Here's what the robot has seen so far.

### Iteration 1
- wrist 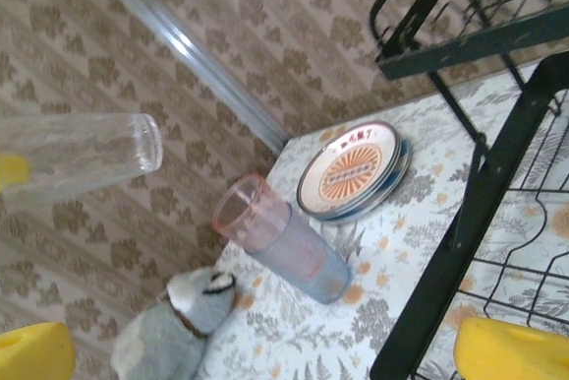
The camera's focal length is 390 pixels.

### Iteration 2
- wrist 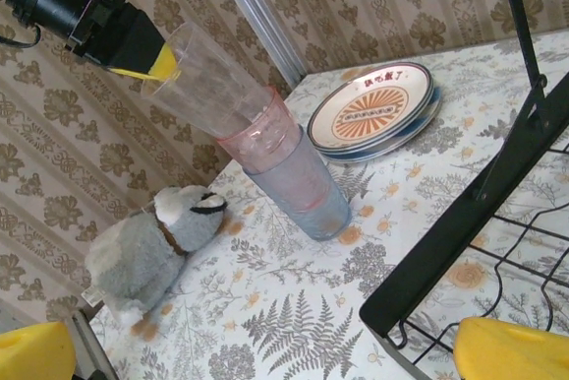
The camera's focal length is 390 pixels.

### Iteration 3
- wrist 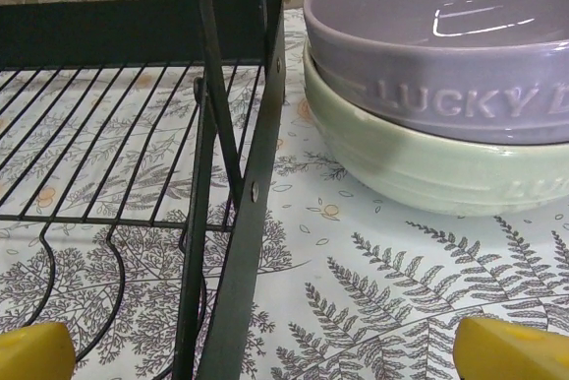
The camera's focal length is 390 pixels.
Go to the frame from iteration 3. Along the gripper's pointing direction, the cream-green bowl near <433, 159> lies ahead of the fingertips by 0.061 metres.
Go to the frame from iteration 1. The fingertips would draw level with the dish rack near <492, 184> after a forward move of 0.291 metres.
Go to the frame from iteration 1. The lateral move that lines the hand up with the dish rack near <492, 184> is 0.244 metres right.
